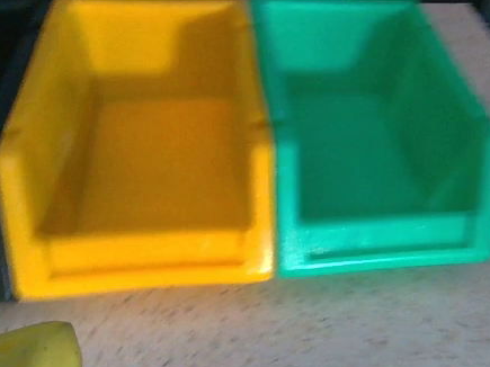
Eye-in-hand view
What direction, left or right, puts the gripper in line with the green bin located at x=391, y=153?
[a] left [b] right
b
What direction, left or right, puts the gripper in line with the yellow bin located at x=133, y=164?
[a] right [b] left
b
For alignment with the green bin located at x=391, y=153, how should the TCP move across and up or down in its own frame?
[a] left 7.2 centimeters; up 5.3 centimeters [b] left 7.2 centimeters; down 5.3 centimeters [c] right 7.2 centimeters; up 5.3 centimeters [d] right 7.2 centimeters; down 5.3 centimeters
d
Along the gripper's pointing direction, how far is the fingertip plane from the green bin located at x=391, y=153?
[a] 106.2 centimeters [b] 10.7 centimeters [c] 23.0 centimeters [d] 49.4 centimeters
c
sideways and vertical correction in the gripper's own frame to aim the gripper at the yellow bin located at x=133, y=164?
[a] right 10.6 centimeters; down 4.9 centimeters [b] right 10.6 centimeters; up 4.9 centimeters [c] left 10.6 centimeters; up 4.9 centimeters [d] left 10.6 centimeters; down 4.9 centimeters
d
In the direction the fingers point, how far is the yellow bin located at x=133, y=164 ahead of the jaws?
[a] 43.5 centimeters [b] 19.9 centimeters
b
